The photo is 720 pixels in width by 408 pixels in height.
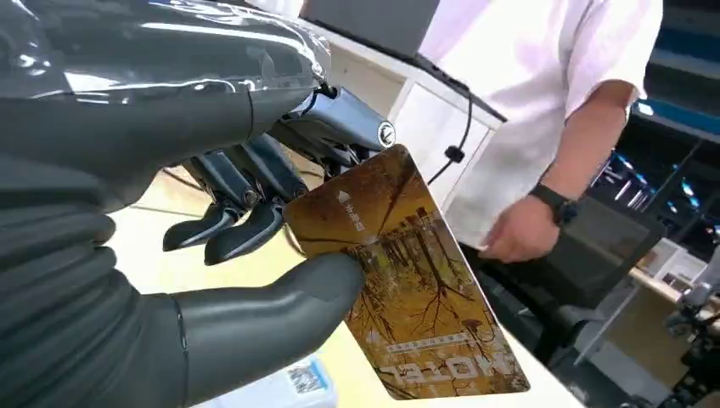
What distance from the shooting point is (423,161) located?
52.0 centimetres
